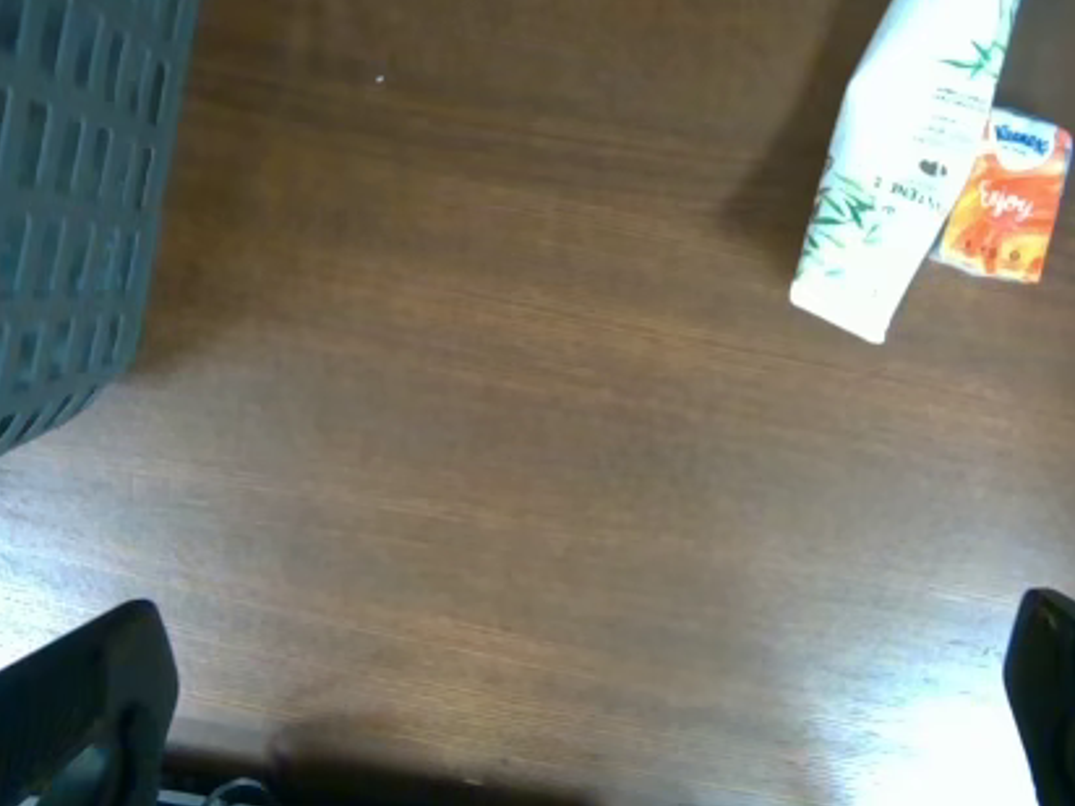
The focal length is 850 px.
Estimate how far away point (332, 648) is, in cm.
42.2
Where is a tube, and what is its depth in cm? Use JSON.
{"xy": [904, 147], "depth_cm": 38.9}
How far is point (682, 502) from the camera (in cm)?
42.6
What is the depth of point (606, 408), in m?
0.422
